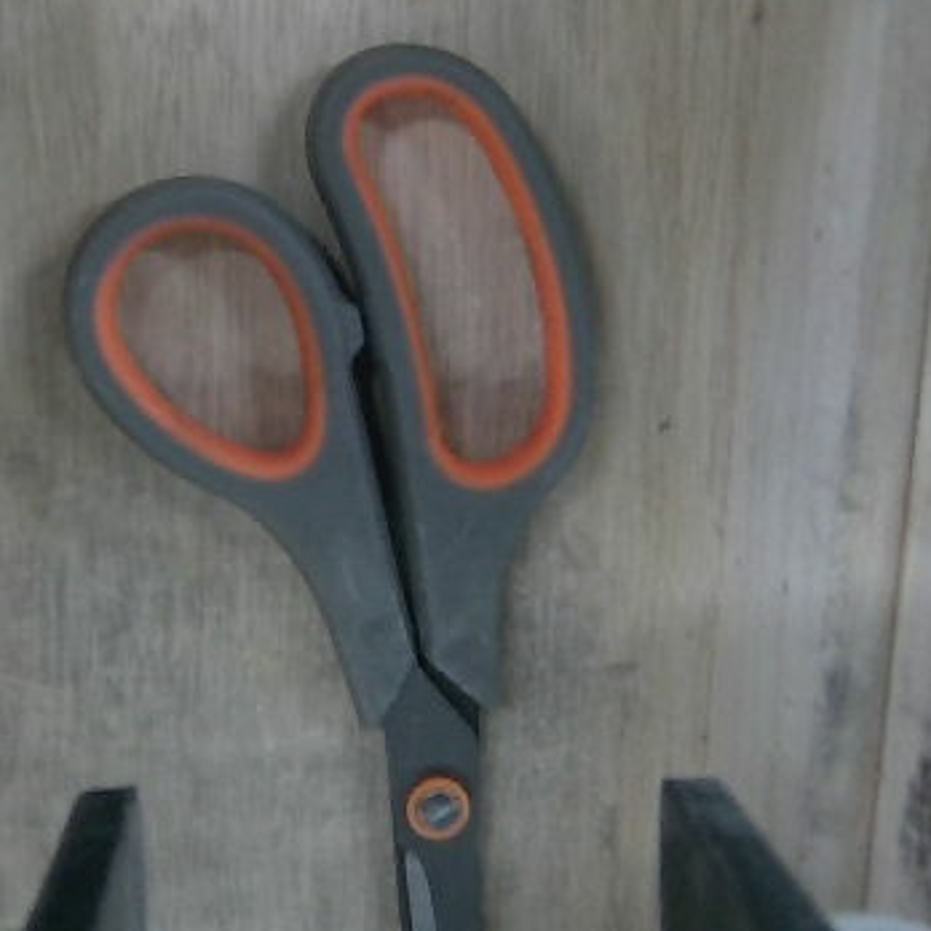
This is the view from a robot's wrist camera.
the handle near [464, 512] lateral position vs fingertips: right: 13mm
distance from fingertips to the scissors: 52mm
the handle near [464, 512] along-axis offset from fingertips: 38mm
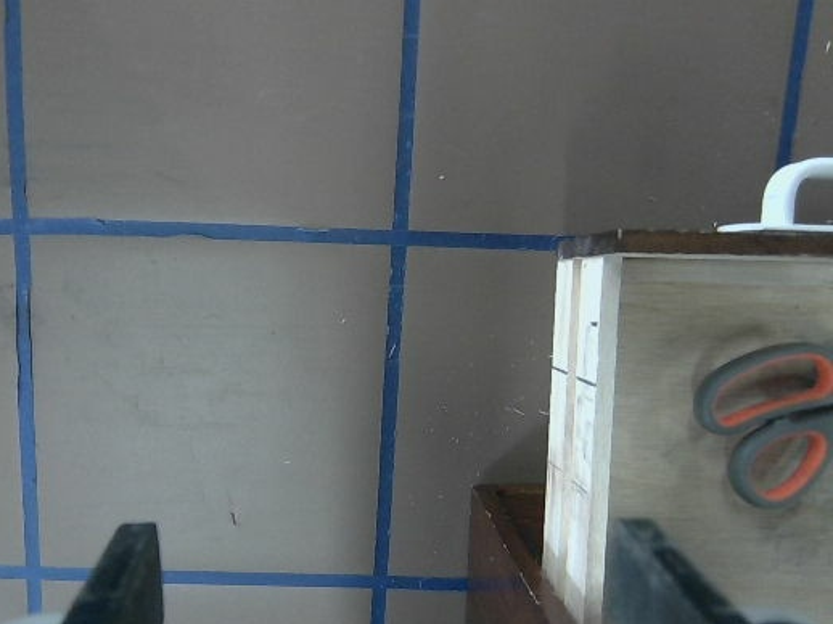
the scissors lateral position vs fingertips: right: 206mm
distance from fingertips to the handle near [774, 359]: 300mm
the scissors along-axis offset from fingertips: 221mm
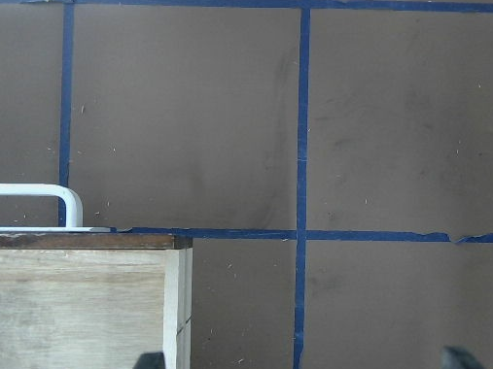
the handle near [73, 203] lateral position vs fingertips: left: 150mm
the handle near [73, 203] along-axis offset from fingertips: 162mm
